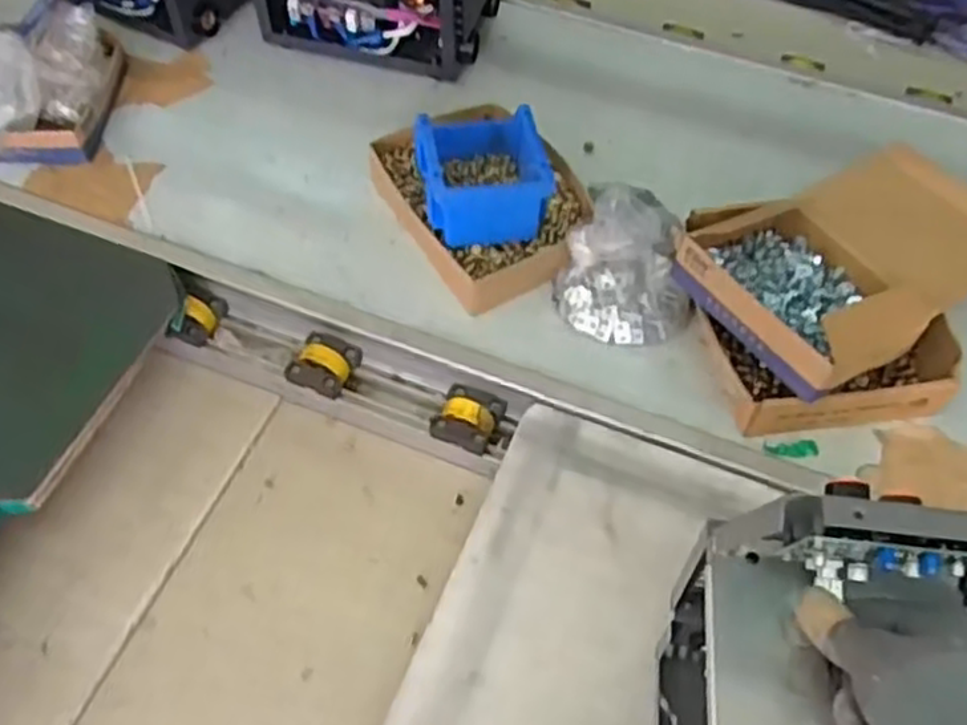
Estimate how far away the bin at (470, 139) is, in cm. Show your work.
Edge pixels: (522, 104), (522, 242)
True span ~ 12.7 cm
Span in pixels = 242 - 104 = 138 px
Focal length ~ 900 px
Depth = focal length * true span / span in pixels = 900 * 12.7 / 138 = 82.8 cm
